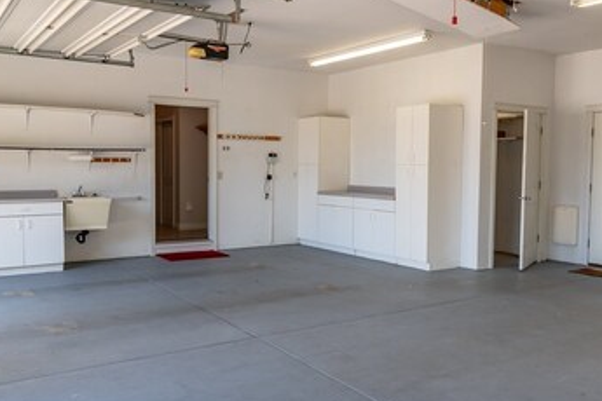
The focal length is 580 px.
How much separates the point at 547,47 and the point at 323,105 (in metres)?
3.73

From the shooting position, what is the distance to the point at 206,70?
8.63 metres

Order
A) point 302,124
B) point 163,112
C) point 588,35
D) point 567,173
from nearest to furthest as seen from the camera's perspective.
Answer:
point 588,35
point 567,173
point 302,124
point 163,112

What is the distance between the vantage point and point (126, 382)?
359cm

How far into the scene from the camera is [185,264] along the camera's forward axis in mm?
7717

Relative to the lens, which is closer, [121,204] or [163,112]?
[121,204]

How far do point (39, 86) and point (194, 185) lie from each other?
416cm

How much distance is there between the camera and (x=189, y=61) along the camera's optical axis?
846 cm

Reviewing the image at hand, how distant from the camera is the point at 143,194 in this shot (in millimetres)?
8273

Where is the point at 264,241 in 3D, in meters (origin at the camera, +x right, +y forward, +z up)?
(-0.59, 9.33, -0.66)

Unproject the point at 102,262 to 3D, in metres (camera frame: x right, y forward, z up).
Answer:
(-2.67, 7.82, -0.83)

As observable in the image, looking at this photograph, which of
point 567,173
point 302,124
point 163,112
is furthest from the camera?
point 163,112

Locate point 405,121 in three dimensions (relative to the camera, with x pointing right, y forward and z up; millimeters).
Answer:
(1386, 7563, 1050)

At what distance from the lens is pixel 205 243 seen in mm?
8886

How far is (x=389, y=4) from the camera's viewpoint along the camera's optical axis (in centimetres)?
546

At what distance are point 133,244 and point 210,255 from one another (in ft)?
3.56

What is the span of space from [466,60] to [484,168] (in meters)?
1.41

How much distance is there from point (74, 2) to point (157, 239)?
494 centimetres

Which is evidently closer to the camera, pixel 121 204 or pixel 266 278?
pixel 266 278

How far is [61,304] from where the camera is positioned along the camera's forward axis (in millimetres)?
5527

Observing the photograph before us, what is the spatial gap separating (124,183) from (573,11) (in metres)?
5.97

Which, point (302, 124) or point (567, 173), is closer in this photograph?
point (567, 173)

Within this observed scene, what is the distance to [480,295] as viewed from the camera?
5919 millimetres
